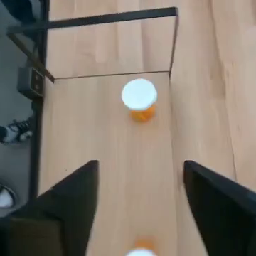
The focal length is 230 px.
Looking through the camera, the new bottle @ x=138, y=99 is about 0.300 meters away.
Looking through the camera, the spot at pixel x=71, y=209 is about 0.065 meters away.
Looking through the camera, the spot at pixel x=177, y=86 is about 0.416 meters away.
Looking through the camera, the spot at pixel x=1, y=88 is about 1.384 meters away.
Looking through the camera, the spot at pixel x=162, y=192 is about 0.335 meters away.
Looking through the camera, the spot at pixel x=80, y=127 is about 0.372 meters away.
